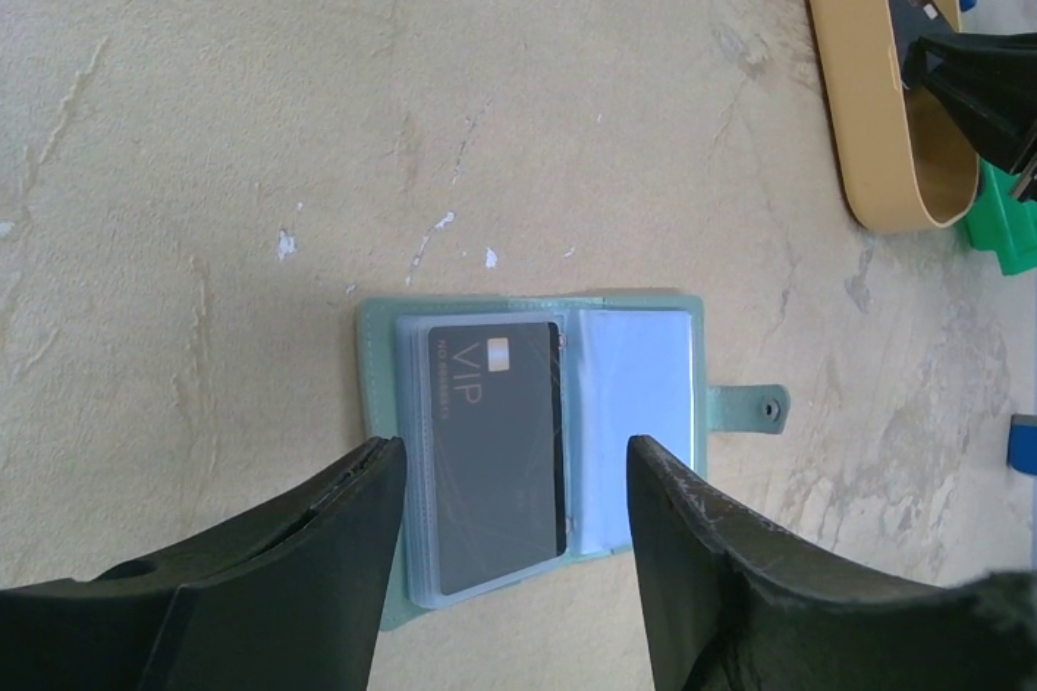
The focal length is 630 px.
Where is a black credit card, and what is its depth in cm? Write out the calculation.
Position in the image: (496, 405)
Opposite edges: (491, 325), (501, 576)
Span in pixels = √((501 − 491)² + (576 − 325)²) = 251 px
True span ≈ 8.5 cm
Distance from the camera = focal length × true span / span in pixels = 630 × 8.5 / 251 = 21.3 cm
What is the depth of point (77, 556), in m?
0.15
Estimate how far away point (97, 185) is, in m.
0.16
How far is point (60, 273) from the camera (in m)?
0.15
